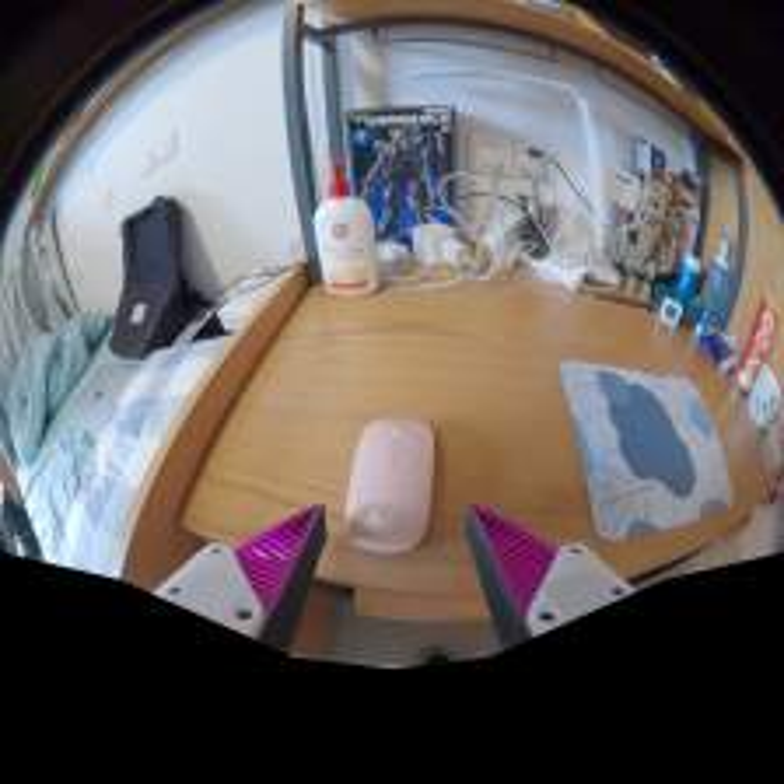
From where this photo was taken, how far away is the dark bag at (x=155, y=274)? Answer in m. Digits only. 0.627
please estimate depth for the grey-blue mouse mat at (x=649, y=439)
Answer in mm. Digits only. 233
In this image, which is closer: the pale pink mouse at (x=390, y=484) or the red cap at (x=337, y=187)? pale pink mouse
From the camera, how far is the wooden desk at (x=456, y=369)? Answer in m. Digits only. 0.323
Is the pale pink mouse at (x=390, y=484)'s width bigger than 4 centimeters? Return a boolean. True
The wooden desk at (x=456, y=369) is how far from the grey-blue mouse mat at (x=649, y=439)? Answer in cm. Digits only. 23.5
